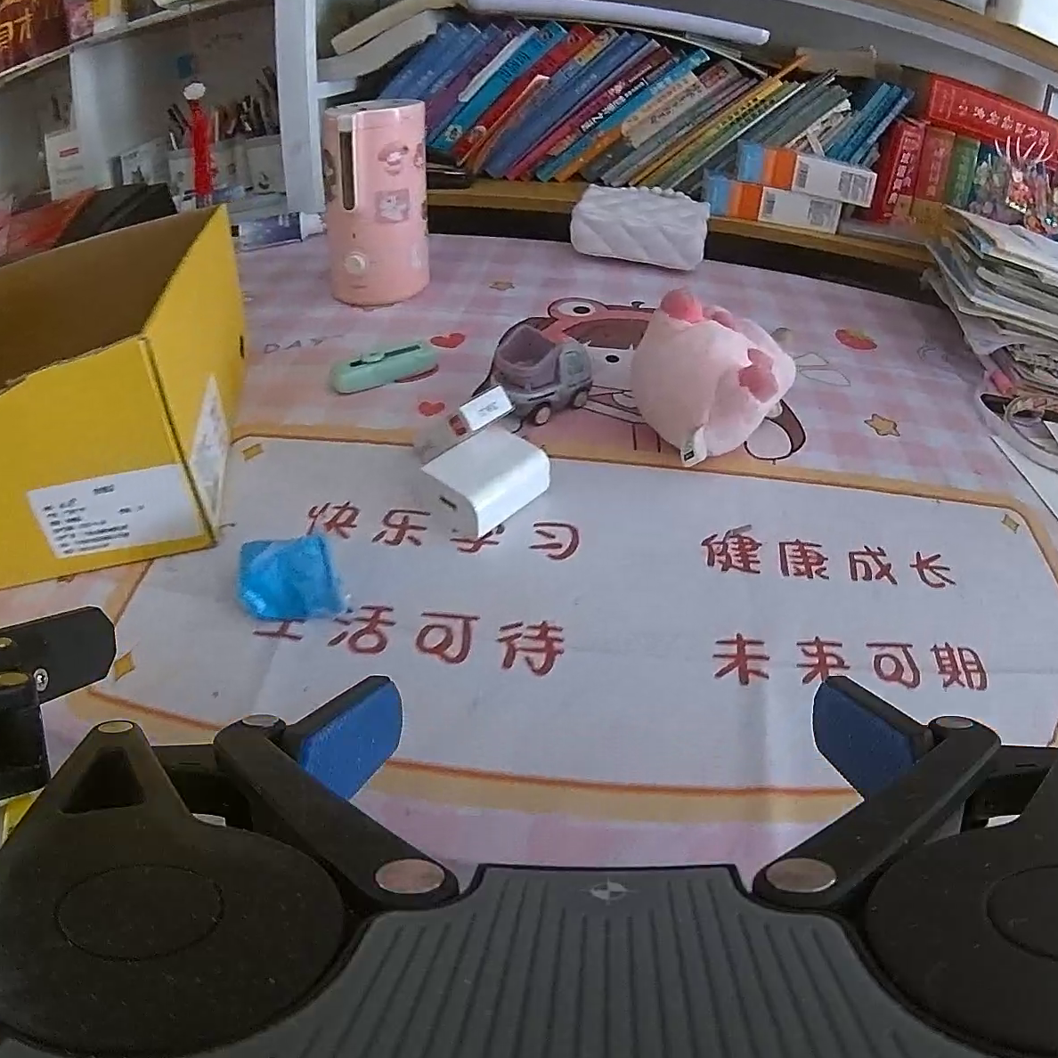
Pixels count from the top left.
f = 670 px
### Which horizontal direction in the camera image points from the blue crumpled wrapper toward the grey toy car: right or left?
Right

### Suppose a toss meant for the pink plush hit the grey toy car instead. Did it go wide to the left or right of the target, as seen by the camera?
Left

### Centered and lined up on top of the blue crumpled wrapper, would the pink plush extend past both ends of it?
Yes

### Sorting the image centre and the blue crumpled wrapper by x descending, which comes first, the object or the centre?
The centre

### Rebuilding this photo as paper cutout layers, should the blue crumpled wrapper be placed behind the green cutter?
No

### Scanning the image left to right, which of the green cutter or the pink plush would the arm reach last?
The pink plush

